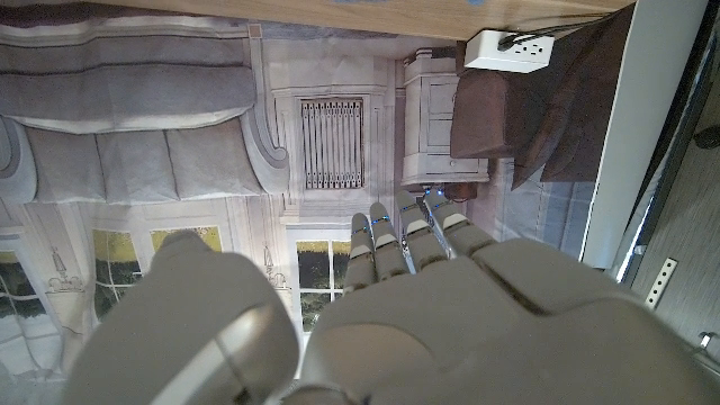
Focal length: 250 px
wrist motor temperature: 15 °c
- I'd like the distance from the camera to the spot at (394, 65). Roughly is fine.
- 551 mm
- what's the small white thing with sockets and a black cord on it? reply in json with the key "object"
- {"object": "power outlet box"}
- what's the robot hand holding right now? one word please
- nothing
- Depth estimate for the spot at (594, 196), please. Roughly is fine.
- 627 mm
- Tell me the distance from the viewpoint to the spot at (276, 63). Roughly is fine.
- 544 mm
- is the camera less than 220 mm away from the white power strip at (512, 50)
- No
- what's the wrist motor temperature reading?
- the wrist motor is at 15 °c.
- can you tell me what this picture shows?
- a grey robot hand reaches out in front of a backdrop printed with an upside-down room scene, with a wooden surface along the top edge.
